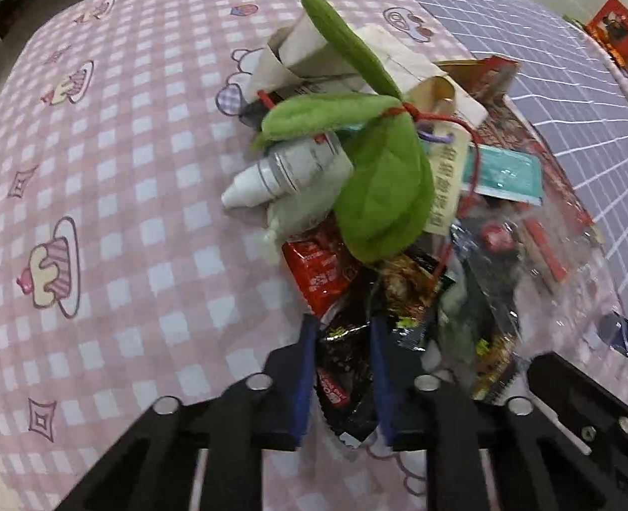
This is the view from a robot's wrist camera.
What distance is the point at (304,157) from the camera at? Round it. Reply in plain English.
Seen from the camera, the point at (304,157) lies at a depth of 11 cm.
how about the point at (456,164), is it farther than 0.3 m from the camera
no
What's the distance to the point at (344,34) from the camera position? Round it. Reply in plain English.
The range from the camera to the point at (344,34) is 10 cm.
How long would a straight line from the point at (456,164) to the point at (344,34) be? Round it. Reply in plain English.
The 3D distance between the point at (456,164) and the point at (344,34) comes to 8 cm.
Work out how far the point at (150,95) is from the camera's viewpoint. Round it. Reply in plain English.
The point at (150,95) sits 16 cm from the camera.
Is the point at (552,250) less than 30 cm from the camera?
yes
